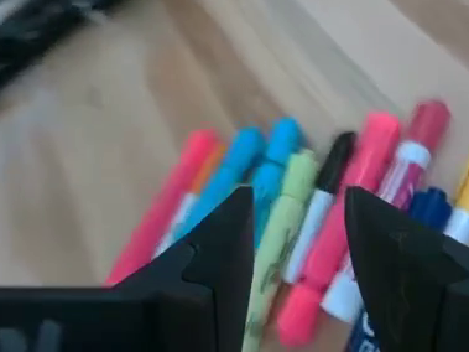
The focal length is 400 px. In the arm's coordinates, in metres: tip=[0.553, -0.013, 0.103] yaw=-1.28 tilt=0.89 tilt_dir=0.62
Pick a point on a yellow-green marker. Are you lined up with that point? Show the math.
Yellow-green marker: pixel (285, 217)
Going straight down, the gripper lands at: (367, 261)
Error right in the picture: about -0.039 m
Error up in the picture: about 0.023 m
Picture right, in the arm's axes = (cos(yaw), sin(yaw)) = (cos(-1.28), sin(-1.28)) = (0.287, -0.958)
Picture up, in the arm's axes = (-sin(yaw), cos(yaw)) = (0.958, 0.287)
Move = error right * picture right + error up * picture up = -0.039 * (0.287, -0.958) + 0.023 * (0.958, 0.287) = (0.011, 0.044) m
Goal = tip + move = (0.553, -0.013) + (0.011, 0.044) = (0.564, 0.031) m
Length of the move = sqrt(0.011^2 + 0.044^2) = 0.045 m
Lined up (within 0.02 m)? 0.045 >= 0.02, so no
